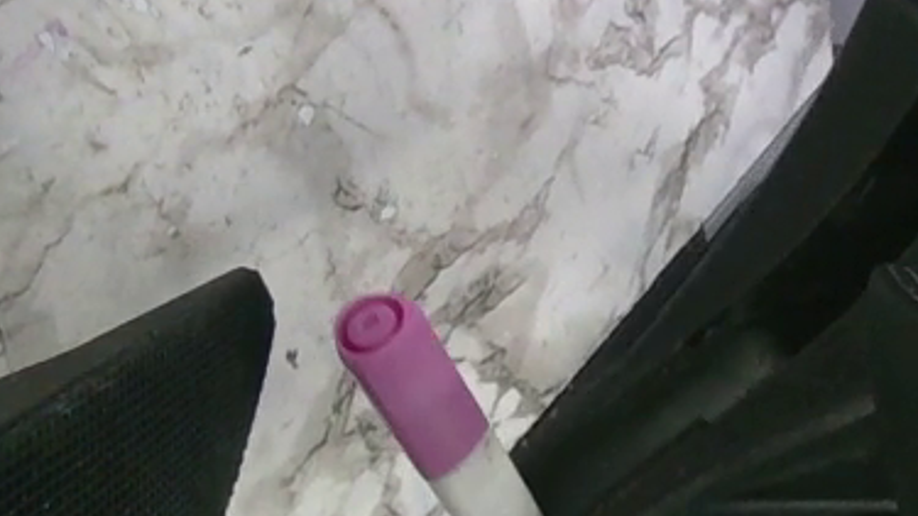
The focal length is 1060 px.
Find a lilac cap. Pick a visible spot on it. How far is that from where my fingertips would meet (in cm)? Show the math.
Where the fingertips would meet: at (564, 290), depth: about 14.9 cm
Lilac cap: at (388, 341), depth: about 14.0 cm
Forward = object depth - fingertip depth = 14.0 - 14.9 = -0.9 cm
Right of the fingertips: about -2.3 cm
Down from the fingertips: about 0.6 cm
Distance = sqrt(forward^2 + right^2 + down^2) = sqrt((-0.9)^2 + (-2.3)^2 + 0.6^2) = 2.5 cm
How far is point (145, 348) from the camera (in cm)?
10.8
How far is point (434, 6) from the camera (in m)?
0.337
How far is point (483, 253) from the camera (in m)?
0.366
